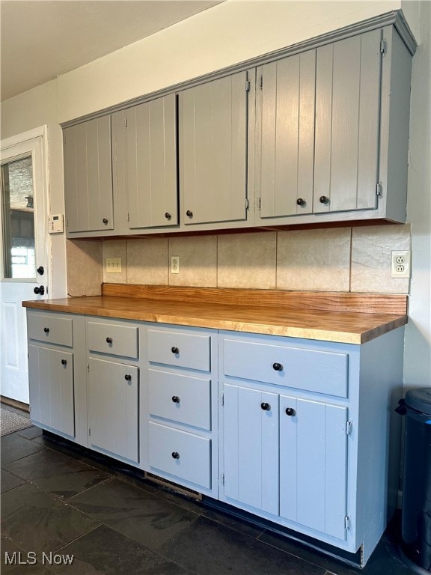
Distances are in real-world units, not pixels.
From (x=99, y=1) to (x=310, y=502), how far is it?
244 cm

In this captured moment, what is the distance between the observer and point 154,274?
2.61 metres

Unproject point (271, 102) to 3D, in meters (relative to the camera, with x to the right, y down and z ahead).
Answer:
(0.26, -0.84, 1.75)

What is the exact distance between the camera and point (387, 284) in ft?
5.77

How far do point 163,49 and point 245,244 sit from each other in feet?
3.79

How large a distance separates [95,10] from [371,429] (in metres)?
2.35

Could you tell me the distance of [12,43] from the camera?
2.29m

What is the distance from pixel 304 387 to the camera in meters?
1.41

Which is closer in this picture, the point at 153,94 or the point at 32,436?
the point at 153,94

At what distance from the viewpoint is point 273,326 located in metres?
1.45

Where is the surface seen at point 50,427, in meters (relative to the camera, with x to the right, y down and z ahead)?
(-1.04, 0.89, 2.44)

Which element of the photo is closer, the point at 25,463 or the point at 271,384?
the point at 271,384

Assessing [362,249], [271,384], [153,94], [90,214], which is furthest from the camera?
[90,214]

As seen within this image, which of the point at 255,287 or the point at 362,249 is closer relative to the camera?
the point at 362,249

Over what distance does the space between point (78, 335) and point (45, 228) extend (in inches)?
41.4

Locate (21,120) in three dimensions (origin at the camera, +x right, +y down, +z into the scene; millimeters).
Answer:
(-1502, -1293, 2990)

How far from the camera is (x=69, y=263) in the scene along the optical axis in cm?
274

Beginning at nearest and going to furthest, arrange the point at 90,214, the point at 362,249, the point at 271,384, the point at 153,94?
1. the point at 271,384
2. the point at 362,249
3. the point at 153,94
4. the point at 90,214

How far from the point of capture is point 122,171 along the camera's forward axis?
2.34 meters

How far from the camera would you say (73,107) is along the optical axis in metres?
2.58

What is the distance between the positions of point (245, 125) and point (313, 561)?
186cm

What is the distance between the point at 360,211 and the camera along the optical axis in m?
1.57

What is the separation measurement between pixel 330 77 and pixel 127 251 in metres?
1.72
